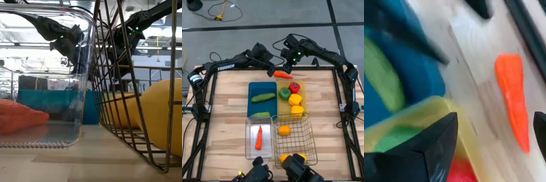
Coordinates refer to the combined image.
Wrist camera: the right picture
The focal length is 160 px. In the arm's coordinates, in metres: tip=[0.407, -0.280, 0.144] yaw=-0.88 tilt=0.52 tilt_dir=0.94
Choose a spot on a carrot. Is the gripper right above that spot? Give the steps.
Carrot: pixel (513, 111)
Going straight down, the gripper lands at: (499, 117)
Gap right in the image ~ 0.020 m
Gap up in the image ~ 0.008 m
Image right, in the arm's axes = (cos(yaw), sin(yaw)) = (cos(-0.88), sin(-0.88)) = (0.637, -0.771)
Image up, in the arm's axes = (-sin(yaw), cos(yaw)) = (0.771, 0.637)
Move = gap right * image right + gap up * image up = 0.020 * (0.637, -0.771) + 0.008 * (0.771, 0.637) = (0.019, -0.010) m
Target = tip + move = (0.407, -0.280) + (0.019, -0.010) = (0.426, -0.290) m
Distance to move = sqrt(0.019**2 + (-0.010)**2) = 0.021 m
Lined up (within 0.02 m)? 0.021 >= 0.02, so no
